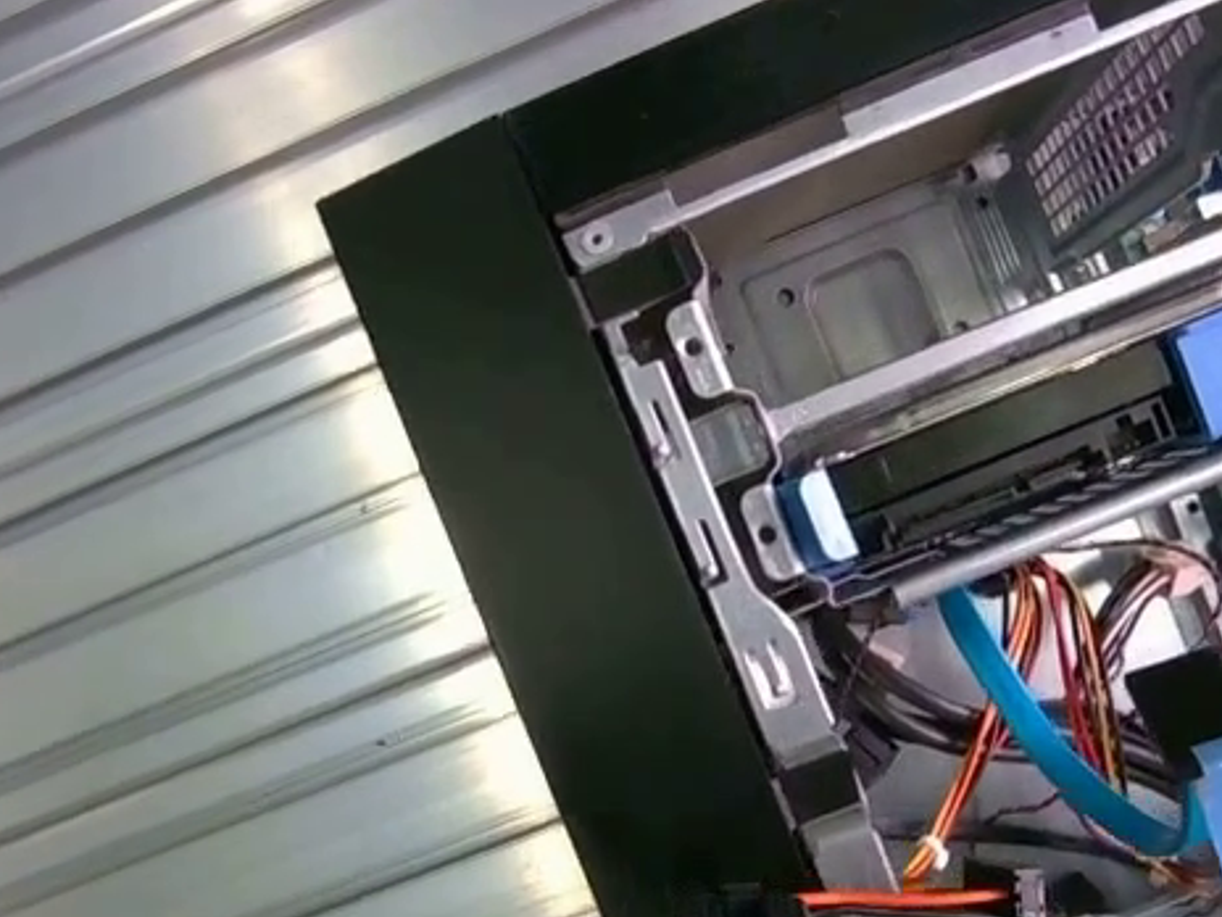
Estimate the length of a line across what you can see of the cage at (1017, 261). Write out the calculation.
Physical size ~ 8.7 cm
Opposite edges: (937, 61), (1119, 516)
Size in the image = sqrt((1119 - 937)**2 + (516 - 61)**2) = 490 px
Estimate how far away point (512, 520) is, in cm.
17.4
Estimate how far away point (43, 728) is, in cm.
36.2
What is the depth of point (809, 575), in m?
0.190
